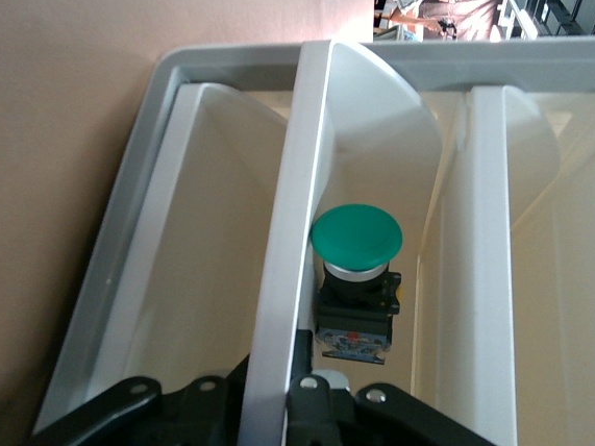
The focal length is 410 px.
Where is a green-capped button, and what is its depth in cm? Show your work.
Position in the image: (353, 237)
Edge pixels: (356, 204), (356, 270)
Span in pixels = 270 - 204 = 66 px
Real span ≈ 2.7 cm
Distance = focal length * real span / span in pixels = 410 * 2.7 / 66 = 16.8 cm
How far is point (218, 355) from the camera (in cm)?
21.8
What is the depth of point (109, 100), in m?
0.165
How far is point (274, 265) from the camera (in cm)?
12.5
